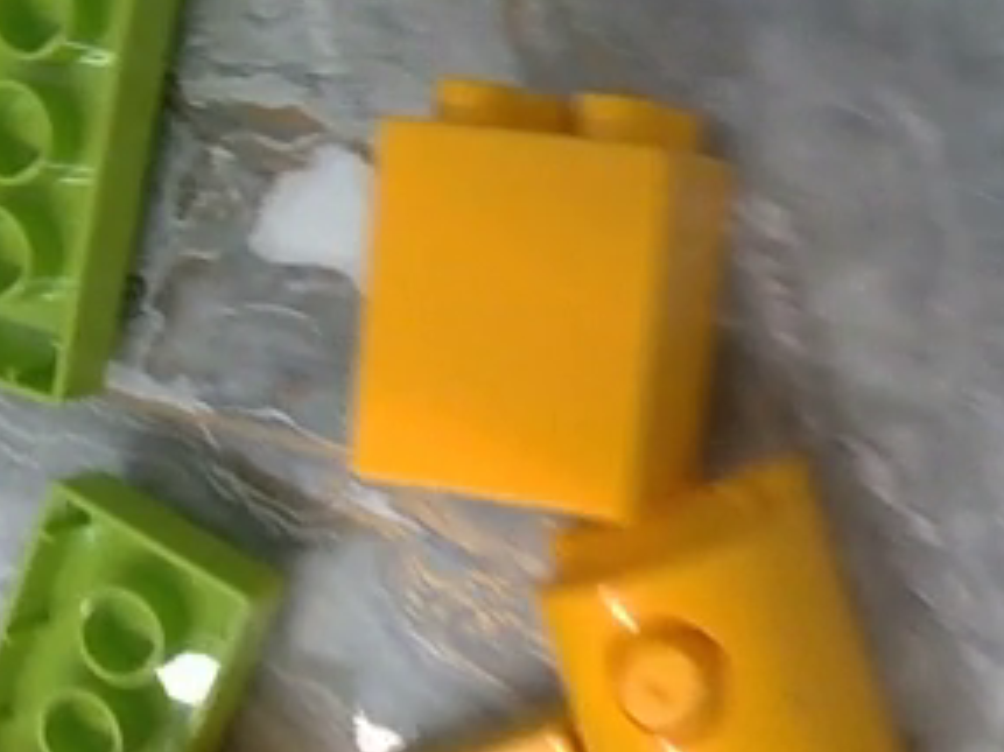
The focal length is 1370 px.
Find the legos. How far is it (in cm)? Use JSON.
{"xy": [540, 316], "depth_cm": 14.0}
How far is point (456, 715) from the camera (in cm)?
18.3
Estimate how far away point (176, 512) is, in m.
0.19
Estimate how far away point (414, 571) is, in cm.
18.2
